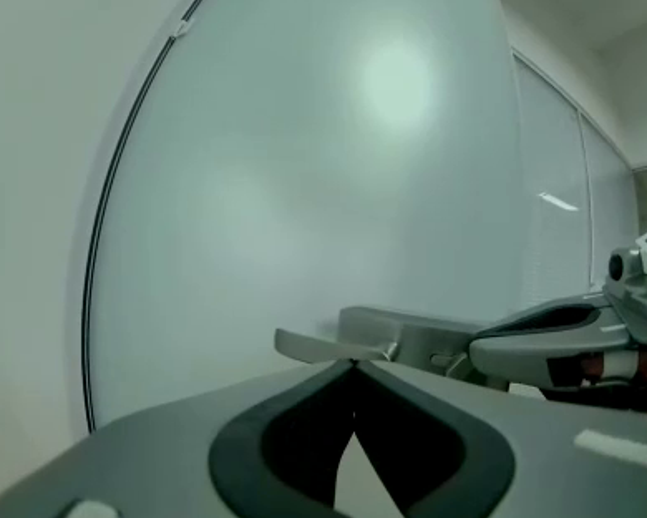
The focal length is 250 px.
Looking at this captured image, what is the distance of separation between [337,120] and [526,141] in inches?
35.36

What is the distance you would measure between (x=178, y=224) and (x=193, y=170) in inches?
5.70

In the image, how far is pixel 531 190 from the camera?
84.4 centimetres

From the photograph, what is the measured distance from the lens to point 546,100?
0.894 meters

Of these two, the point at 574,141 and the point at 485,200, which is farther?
the point at 574,141

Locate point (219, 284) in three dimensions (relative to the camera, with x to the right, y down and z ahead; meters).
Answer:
(-0.257, 0.065, 0.606)

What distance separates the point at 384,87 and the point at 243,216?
60.5cm

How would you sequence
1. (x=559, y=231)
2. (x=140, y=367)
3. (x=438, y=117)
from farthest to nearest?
(x=559, y=231) > (x=438, y=117) > (x=140, y=367)

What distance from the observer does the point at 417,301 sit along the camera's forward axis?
28.08 inches

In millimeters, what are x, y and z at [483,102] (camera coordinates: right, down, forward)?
(639, -637, 779)

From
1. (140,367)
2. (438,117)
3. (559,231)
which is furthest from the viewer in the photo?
(559,231)

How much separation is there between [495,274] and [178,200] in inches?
40.72

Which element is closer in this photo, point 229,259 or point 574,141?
point 229,259

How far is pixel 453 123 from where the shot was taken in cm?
74.4

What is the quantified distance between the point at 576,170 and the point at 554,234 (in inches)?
20.07

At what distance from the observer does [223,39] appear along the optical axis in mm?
594

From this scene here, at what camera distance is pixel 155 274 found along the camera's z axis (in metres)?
0.572

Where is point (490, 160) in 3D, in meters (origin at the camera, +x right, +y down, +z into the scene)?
(0.627, -0.373, 0.781)

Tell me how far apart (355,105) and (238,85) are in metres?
0.351

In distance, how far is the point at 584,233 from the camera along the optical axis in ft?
3.116

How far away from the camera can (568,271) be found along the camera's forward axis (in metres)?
0.910

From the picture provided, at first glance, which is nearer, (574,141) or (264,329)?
(264,329)

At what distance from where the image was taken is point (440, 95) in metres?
0.730
